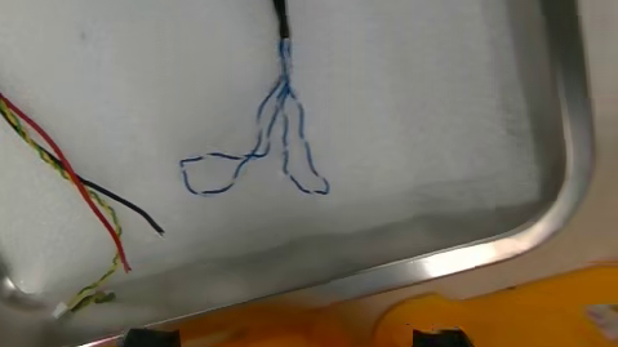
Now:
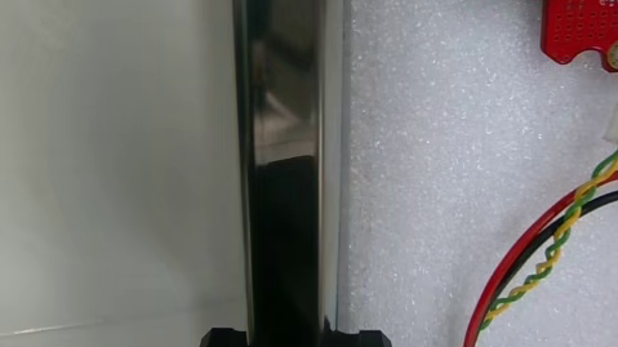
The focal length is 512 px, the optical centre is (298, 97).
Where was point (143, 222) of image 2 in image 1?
out of view
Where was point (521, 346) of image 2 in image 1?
out of view
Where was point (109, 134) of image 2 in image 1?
out of view
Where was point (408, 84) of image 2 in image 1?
out of view
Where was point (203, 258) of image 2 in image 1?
out of view
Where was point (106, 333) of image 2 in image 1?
out of view
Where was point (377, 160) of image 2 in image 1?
out of view
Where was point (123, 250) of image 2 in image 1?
out of view
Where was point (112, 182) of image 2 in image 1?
out of view
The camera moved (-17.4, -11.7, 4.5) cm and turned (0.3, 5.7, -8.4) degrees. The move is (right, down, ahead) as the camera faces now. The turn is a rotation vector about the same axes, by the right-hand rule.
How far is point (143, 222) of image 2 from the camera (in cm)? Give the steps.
Match in image 1: out of view, so can't triangulate
Depth ≈ 11.1 cm
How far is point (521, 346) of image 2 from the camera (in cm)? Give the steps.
Match in image 1: out of view, so can't triangulate
Depth ≈ 12.3 cm
